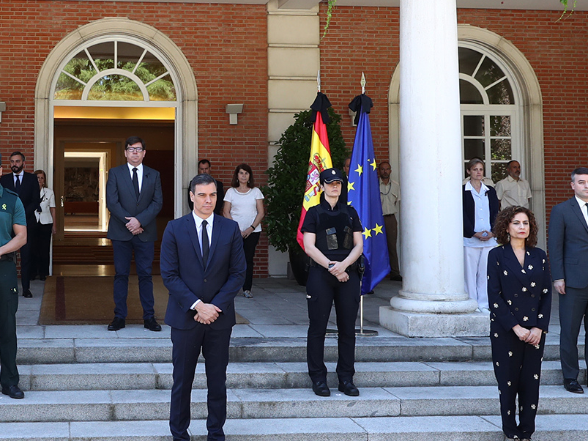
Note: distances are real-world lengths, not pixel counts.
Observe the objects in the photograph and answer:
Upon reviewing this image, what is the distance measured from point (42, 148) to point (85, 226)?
19.9 ft

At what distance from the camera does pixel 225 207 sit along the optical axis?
31.6 ft

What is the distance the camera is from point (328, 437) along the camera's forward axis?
574 cm

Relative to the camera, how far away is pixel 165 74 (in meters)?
11.7

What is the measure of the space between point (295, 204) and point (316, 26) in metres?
2.69

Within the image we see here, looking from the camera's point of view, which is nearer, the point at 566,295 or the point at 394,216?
the point at 566,295

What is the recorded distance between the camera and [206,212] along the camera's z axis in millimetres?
5033

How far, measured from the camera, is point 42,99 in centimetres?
1103

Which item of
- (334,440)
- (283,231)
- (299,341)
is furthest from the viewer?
(283,231)

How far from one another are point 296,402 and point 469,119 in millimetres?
7778

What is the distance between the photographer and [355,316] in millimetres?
6950

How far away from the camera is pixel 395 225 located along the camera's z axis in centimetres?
1196

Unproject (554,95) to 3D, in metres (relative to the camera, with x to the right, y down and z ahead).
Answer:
(3.60, -1.81, 12.93)

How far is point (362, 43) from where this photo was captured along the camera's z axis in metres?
12.2

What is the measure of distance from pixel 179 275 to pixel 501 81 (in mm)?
9002

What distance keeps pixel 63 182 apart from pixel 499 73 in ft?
26.8

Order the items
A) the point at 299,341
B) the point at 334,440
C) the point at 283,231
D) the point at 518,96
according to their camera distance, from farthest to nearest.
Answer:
1. the point at 518,96
2. the point at 283,231
3. the point at 299,341
4. the point at 334,440

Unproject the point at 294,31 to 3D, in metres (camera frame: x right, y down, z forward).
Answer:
(0.00, -2.61, 11.90)

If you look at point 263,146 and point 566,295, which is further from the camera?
point 263,146

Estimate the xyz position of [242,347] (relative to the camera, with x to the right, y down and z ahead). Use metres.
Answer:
(-0.42, 0.97, 6.89)

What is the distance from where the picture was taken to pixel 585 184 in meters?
6.71

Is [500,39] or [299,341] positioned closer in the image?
[299,341]

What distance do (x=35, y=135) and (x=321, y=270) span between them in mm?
6129
